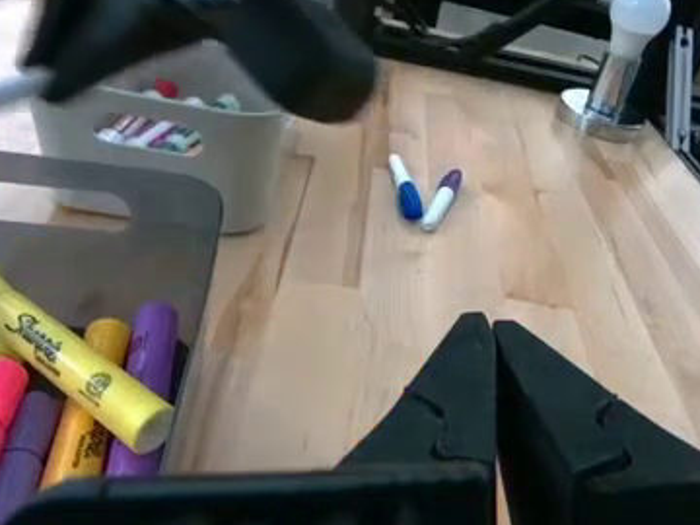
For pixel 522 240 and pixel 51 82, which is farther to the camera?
pixel 522 240

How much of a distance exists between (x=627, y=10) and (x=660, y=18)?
3.8 centimetres

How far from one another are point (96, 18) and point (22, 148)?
0.261 meters

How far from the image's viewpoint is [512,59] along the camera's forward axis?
803 mm

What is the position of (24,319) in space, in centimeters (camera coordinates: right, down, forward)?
(-12.6, 2.2, 26.7)

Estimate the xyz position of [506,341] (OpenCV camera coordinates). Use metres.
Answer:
(0.024, 0.012, 0.093)

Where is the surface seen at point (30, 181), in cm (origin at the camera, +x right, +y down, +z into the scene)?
(-14.9, -3.9, 31.9)

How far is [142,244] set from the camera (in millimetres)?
339

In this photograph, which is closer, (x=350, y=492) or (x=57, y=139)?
(x=350, y=492)

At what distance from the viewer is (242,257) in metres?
0.398

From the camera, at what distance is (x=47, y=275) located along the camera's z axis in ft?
1.074

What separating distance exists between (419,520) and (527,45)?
2.943 feet

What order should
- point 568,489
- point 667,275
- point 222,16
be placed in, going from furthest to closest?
1. point 667,275
2. point 222,16
3. point 568,489

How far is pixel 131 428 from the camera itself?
236mm

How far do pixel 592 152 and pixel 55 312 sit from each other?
0.530 meters

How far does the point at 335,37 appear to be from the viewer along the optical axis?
0.727 ft

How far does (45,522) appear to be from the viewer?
0.039 metres

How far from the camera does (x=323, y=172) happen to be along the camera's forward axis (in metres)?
0.510

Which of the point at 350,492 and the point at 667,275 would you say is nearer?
the point at 350,492

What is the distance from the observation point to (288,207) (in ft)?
1.494

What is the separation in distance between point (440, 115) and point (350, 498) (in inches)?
25.57

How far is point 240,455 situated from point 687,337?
0.978ft

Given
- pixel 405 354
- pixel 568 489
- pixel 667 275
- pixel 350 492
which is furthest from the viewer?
pixel 667 275
